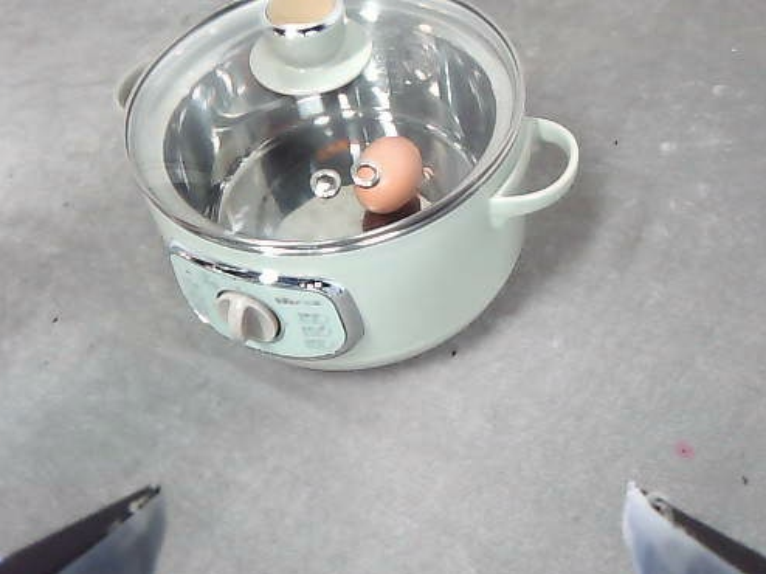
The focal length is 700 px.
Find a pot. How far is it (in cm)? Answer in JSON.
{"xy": [413, 295], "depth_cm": 40.2}
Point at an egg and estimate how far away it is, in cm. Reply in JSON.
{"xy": [386, 174], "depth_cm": 42.7}
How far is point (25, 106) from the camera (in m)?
0.658
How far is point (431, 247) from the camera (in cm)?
38.0
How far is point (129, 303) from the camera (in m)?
0.526
